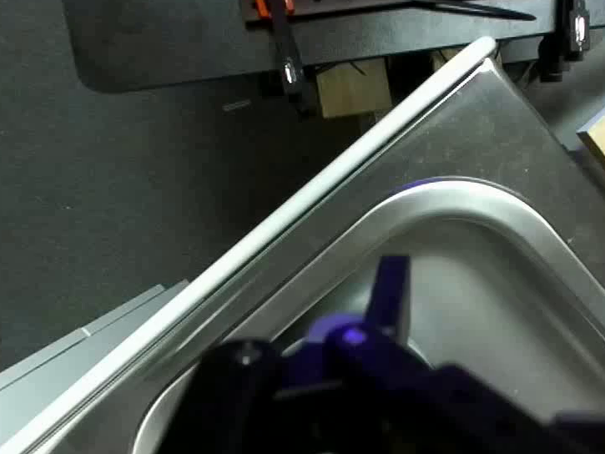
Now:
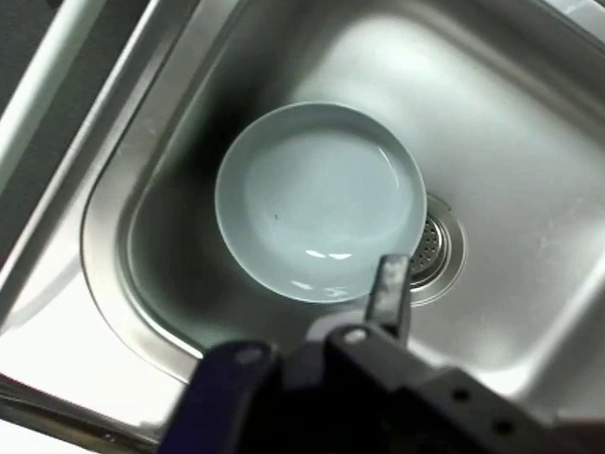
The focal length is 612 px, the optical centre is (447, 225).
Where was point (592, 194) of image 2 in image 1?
hidden
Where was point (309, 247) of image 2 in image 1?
hidden
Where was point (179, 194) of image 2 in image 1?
hidden
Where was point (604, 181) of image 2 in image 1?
hidden
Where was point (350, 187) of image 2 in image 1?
hidden
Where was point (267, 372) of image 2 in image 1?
on the gripper
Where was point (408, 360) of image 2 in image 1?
on the gripper
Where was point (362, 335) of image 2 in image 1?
on the gripper
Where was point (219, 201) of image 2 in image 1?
hidden
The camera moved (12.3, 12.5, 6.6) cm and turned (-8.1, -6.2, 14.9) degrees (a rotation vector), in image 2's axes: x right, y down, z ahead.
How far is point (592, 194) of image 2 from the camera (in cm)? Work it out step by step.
Match in image 1: hidden, so can't triangulate
Estimated depth ≈ 60.1 cm
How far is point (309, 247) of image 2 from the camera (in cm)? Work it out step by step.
Match in image 1: hidden, so can't triangulate
Estimated depth ≈ 59.1 cm
